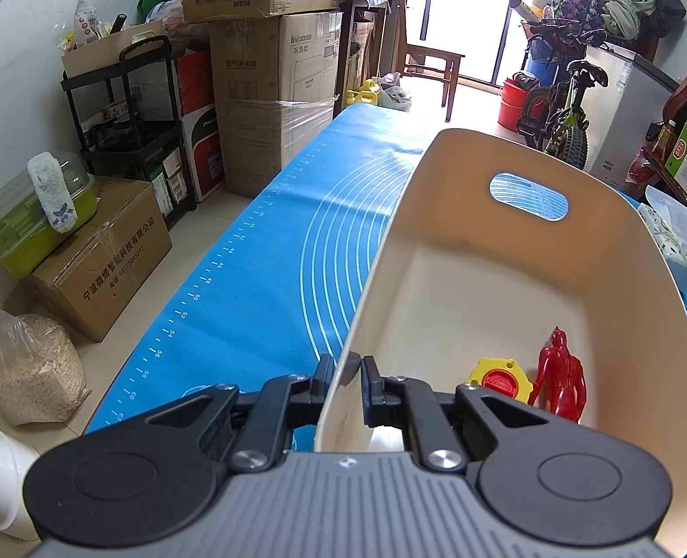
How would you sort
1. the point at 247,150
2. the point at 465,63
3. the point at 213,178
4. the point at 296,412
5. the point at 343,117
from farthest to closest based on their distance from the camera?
the point at 465,63 → the point at 213,178 → the point at 247,150 → the point at 343,117 → the point at 296,412

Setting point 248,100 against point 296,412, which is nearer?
point 296,412

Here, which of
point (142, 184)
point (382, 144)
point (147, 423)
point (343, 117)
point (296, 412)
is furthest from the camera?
point (142, 184)

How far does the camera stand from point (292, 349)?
241mm

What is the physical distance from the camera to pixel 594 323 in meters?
0.243

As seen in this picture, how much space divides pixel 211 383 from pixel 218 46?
3.111 ft

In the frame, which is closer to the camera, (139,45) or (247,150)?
(139,45)

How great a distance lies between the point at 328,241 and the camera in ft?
1.054

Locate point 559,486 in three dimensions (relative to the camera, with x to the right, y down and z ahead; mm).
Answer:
(41, 39, 44)

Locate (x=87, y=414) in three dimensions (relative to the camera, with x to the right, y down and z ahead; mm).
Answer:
(-626, 325, 581)

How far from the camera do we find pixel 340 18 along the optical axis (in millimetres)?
901

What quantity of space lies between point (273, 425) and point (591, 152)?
175.1 cm

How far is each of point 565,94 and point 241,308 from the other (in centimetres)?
150.3

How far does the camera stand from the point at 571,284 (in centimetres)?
28.7

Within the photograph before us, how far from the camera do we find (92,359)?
0.667 metres

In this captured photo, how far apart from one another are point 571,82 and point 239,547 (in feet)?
3.889

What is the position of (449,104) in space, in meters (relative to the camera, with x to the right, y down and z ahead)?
(0.629, -1.049, 1.725)

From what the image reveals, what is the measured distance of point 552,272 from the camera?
29.8 centimetres

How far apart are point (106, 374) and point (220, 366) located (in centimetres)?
68.1

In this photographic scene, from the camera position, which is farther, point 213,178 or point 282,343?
point 213,178

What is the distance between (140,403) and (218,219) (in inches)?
36.83

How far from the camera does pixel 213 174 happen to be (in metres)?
1.087

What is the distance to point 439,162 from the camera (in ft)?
0.866
